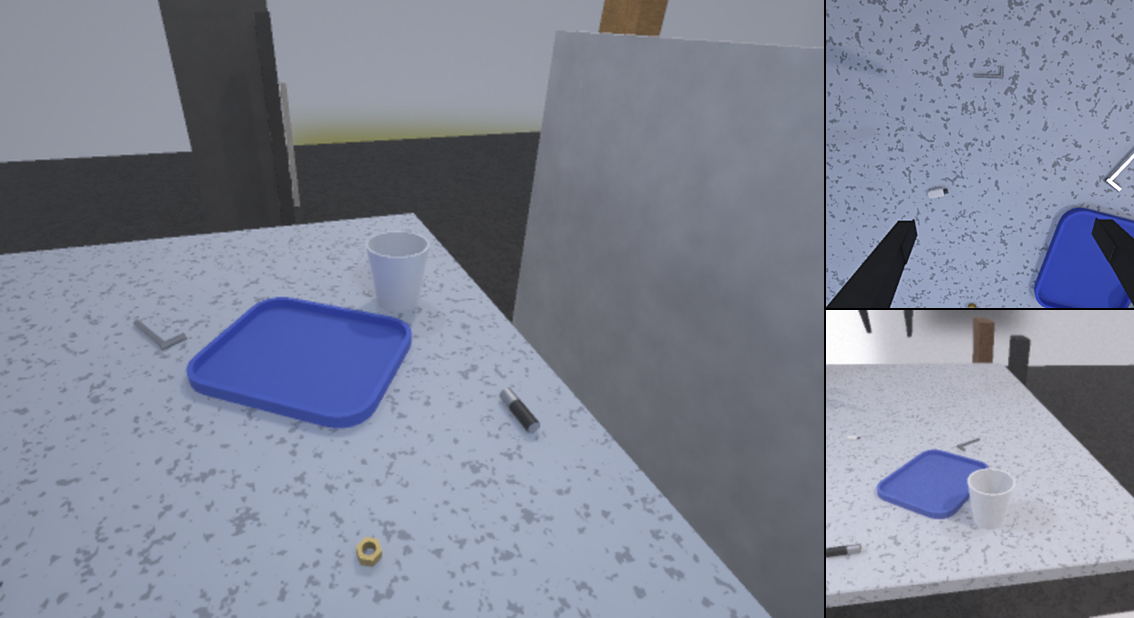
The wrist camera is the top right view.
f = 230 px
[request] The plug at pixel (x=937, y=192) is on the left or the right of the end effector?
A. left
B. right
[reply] A
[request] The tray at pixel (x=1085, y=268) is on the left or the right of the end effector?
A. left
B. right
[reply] B
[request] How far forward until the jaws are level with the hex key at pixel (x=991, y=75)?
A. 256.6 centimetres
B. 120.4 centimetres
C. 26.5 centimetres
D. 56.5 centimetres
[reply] C
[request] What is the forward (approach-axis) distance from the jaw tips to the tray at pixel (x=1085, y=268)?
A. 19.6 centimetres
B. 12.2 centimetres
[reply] A
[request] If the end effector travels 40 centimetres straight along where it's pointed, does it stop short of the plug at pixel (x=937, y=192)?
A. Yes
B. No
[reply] B
